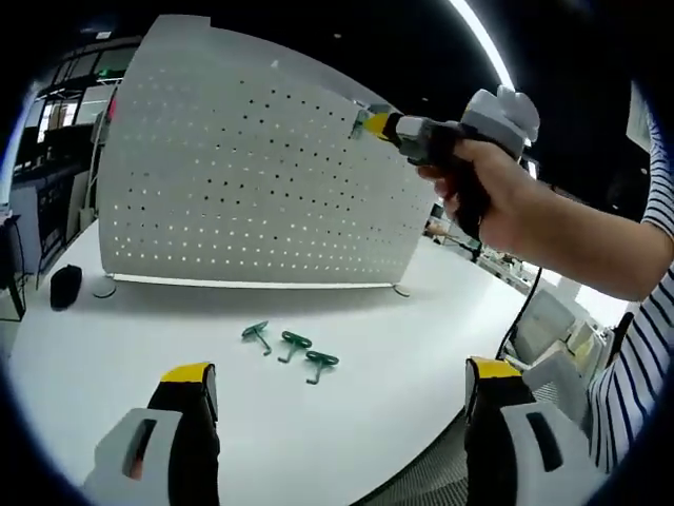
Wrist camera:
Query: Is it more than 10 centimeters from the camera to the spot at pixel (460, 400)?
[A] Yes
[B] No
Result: [A] Yes
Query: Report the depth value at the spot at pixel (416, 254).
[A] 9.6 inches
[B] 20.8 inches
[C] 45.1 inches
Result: [C] 45.1 inches
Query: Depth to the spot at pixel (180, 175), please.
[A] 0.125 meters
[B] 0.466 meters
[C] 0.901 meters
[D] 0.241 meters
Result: [D] 0.241 meters
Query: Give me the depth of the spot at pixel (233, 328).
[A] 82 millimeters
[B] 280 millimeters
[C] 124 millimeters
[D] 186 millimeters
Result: [B] 280 millimeters
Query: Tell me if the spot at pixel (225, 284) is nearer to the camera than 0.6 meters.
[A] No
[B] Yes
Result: [B] Yes
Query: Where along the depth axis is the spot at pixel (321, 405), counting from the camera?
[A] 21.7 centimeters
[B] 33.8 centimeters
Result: [A] 21.7 centimeters
